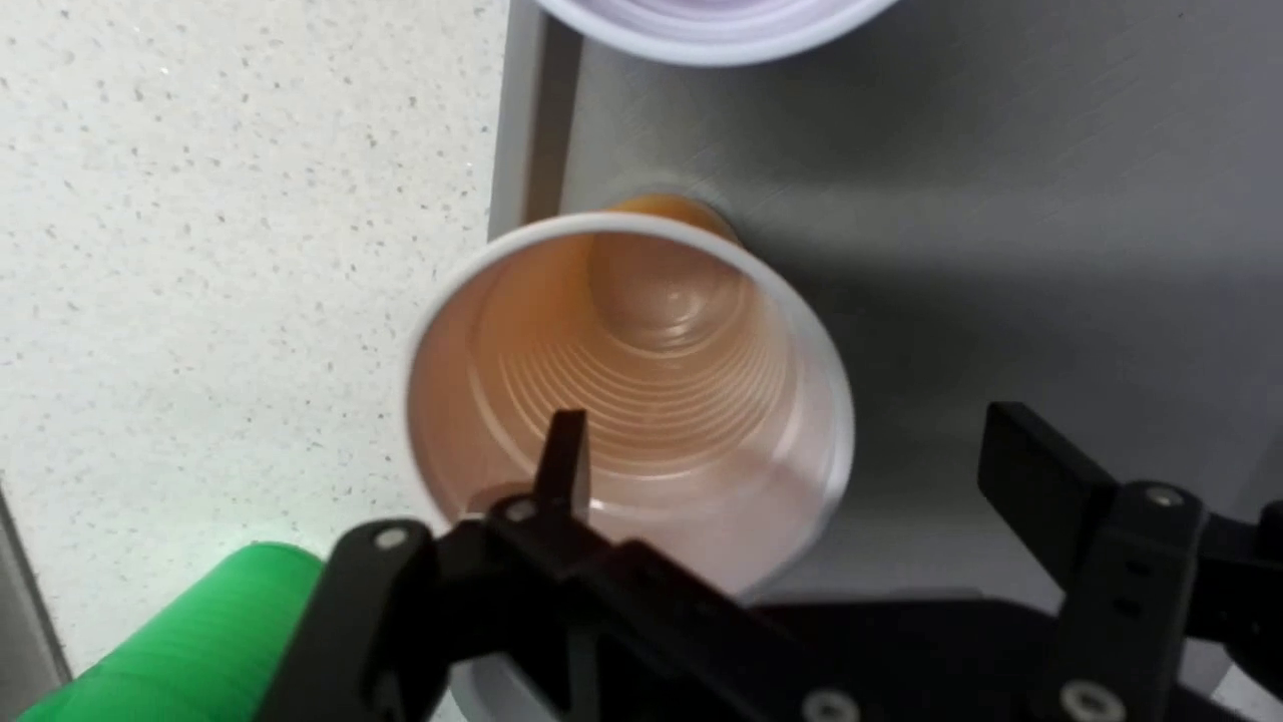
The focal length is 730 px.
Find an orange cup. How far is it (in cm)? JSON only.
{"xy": [671, 401], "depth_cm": 22.8}
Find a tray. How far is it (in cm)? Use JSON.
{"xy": [1052, 200], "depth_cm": 23.6}
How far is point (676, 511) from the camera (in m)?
0.188
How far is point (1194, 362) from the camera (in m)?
0.254
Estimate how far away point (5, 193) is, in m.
0.266
